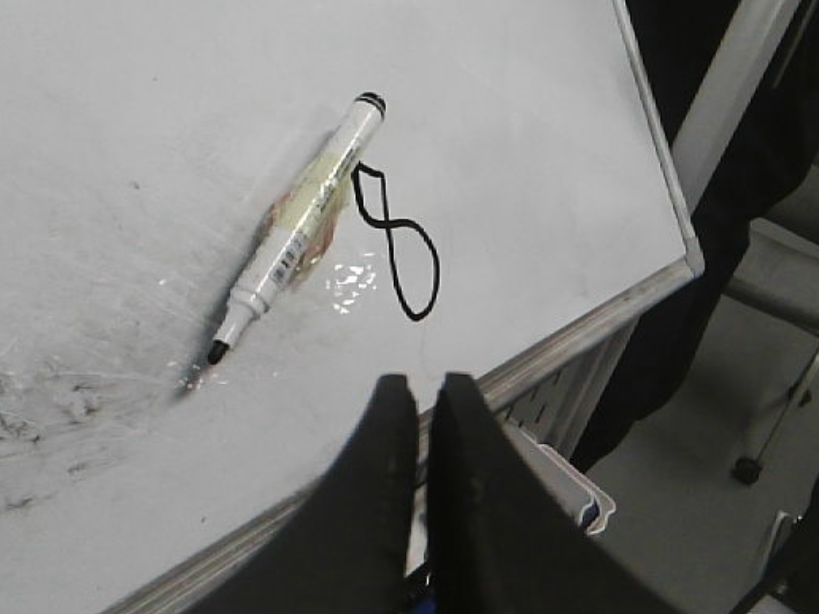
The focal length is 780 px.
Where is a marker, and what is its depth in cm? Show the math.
Position in the image: (281, 248)
Opposite edges: (276, 219), (312, 240)
Apparent span = √((312 − 276)² + (240 − 219)²) = 42 px
Real span ≈ 1.8 cm
Depth = focal length × real span / apparent span = 780 × 1.8 / 42 = 33.4 cm
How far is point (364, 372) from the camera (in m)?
0.333
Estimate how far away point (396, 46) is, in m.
0.389
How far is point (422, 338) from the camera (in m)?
0.367
